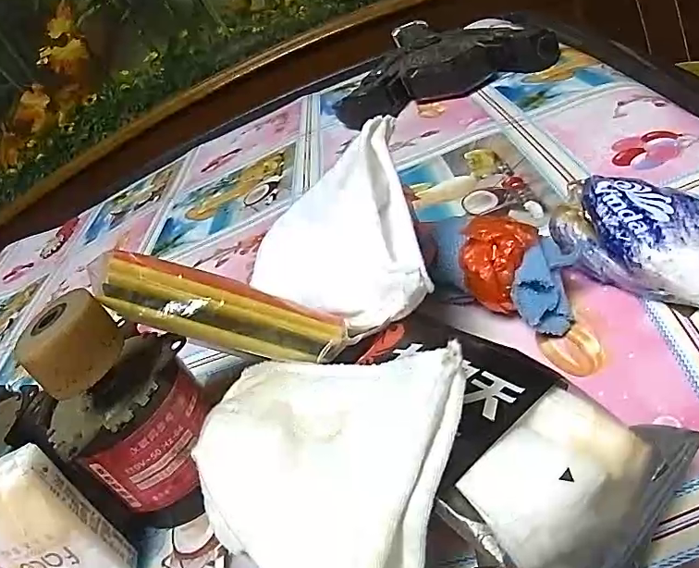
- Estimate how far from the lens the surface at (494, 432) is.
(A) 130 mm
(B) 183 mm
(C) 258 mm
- (A)
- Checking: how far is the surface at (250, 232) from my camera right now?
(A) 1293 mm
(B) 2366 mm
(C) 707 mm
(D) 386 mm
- (D)
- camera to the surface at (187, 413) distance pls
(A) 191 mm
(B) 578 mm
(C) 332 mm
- (A)
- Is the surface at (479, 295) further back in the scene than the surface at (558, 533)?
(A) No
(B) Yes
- (B)
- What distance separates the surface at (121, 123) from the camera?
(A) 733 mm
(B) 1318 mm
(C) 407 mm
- (B)
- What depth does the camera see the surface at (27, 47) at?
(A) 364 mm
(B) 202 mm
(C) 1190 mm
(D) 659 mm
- (C)
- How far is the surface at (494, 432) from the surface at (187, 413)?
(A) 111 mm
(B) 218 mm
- (A)
